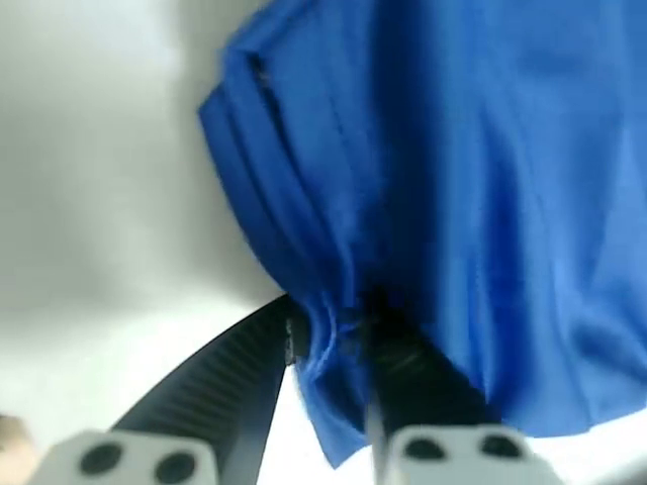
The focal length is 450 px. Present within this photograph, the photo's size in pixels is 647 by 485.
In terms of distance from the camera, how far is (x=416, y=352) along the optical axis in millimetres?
106

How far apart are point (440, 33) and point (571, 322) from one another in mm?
93

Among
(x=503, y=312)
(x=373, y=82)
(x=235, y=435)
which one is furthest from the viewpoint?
(x=503, y=312)

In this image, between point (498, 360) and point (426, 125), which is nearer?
point (426, 125)

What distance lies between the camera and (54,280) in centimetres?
10.7

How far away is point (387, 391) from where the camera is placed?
0.303ft

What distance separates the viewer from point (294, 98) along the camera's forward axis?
0.10 m

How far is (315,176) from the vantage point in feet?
0.36

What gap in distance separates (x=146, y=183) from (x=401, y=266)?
0.07m

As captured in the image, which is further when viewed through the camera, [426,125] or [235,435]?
[426,125]

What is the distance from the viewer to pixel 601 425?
0.16 meters

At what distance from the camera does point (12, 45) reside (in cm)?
8.9

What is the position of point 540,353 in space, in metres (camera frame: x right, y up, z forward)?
(0.060, -0.032, 0.133)

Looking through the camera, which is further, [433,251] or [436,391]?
[433,251]

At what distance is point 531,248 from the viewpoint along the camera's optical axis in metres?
0.12

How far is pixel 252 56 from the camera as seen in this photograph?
97mm

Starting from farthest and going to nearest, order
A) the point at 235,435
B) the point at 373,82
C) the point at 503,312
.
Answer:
the point at 503,312, the point at 373,82, the point at 235,435

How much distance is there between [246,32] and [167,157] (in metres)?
0.03

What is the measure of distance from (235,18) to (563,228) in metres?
0.10

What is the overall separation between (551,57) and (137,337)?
0.403 feet

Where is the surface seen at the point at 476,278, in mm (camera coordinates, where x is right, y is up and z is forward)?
(40, -10, 126)

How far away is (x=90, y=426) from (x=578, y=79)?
0.15 meters

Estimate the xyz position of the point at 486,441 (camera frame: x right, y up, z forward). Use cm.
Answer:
(2.6, -3.3, 7.7)
